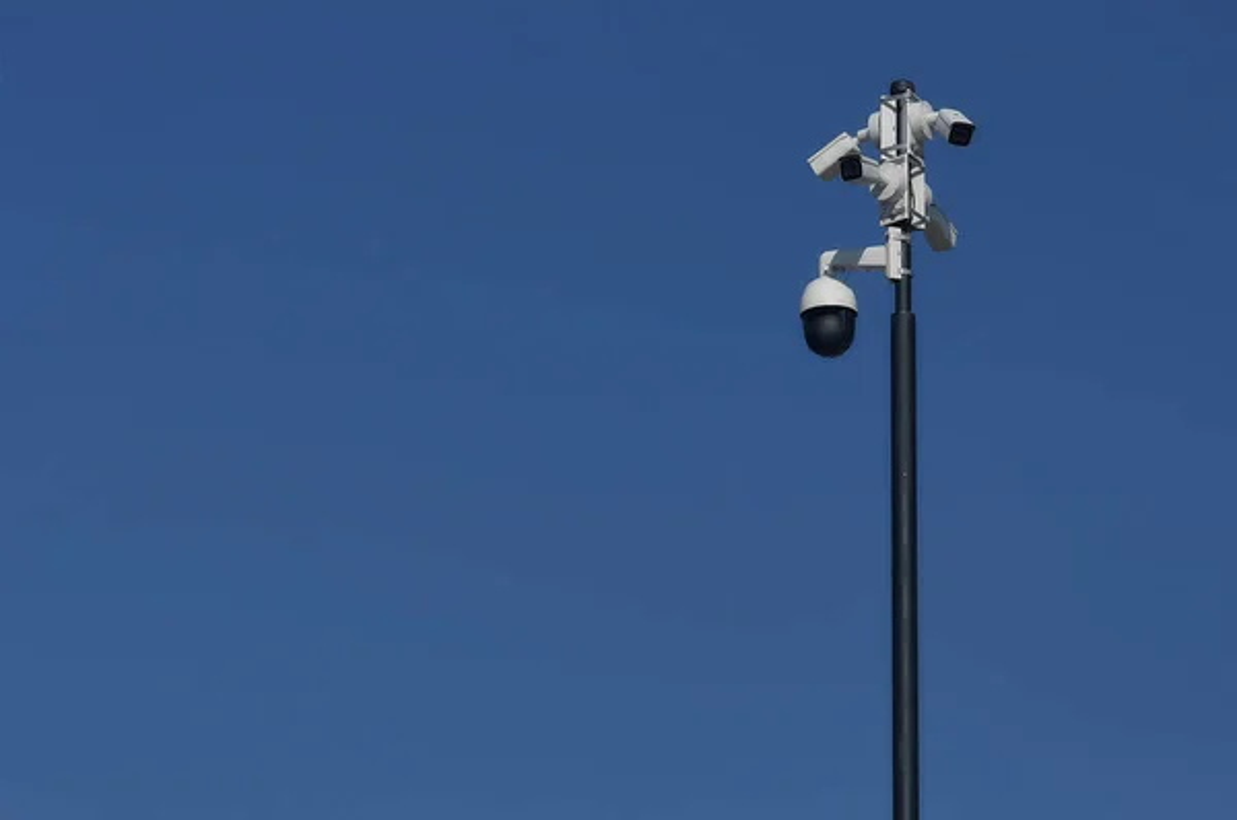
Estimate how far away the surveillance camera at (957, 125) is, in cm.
1937.5
